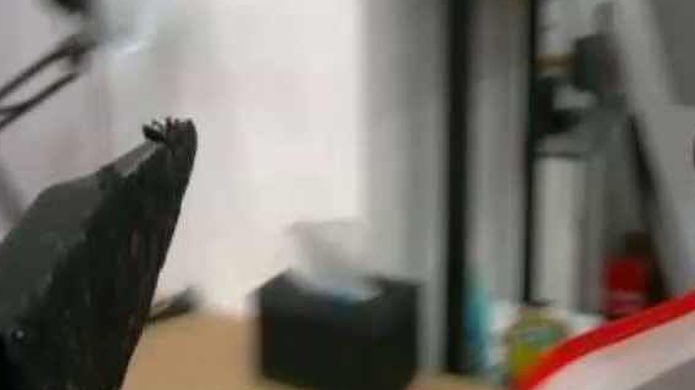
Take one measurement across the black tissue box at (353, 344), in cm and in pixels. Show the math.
True size: about 20.9 cm
Edges: (258, 338), (416, 348)
Size in the image = sqrt((416 - 258)^2 + (348 - 338)^2) = 158 px
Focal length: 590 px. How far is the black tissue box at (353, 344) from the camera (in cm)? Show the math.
Depth = focal length * true size / size in the image = 590 * 20.9 / 158 = 78.0 cm
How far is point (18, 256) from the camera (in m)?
0.081
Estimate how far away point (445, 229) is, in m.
0.932
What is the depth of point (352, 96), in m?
0.828
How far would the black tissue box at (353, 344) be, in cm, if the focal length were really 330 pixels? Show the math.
Depth = focal length * true size / size in the image = 330 * 20.9 / 158 = 43.7 cm
